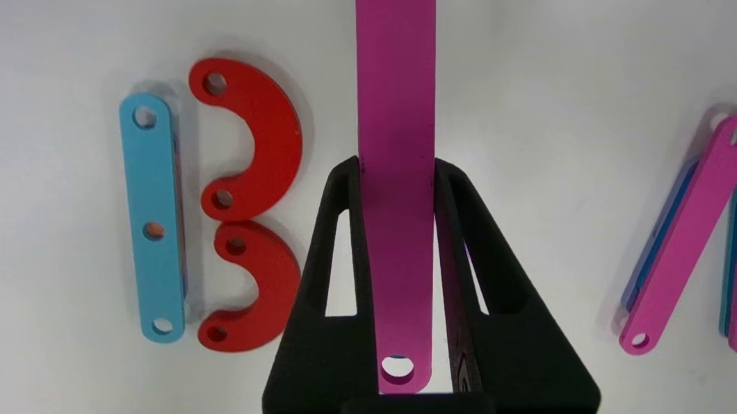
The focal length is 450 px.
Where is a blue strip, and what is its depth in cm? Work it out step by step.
Position in the image: (149, 141)
Opposite edges: (130, 220), (179, 215)
Apparent size = √((179 − 130)² + (220 − 215)²) = 49 px
True size ≈ 2.1 cm
Distance = focal length × true size / apparent size = 450 × 2.1 / 49 = 19.3 cm
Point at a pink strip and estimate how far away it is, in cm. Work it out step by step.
Position in the image: (386, 134)
Opposite edges: (361, 169), (433, 169)
Apparent size = 433 − 361 = 72 px
True size ≈ 2.0 cm
Distance = focal length × true size / apparent size = 450 × 2.0 / 72 = 12.5 cm
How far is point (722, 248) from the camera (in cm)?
23.2
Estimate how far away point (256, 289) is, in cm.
22.3
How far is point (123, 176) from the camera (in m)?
0.200
